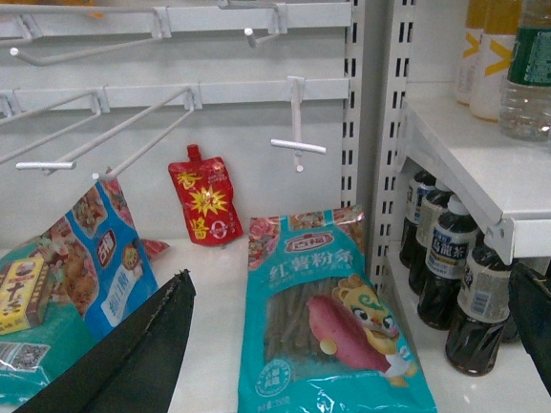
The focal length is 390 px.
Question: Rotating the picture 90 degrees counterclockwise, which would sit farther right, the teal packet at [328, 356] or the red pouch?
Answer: the teal packet

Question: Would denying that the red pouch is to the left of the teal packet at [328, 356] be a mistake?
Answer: yes

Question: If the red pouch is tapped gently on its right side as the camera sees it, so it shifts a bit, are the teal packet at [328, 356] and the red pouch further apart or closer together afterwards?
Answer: further apart

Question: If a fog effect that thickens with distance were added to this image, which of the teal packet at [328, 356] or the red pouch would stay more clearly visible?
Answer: the teal packet

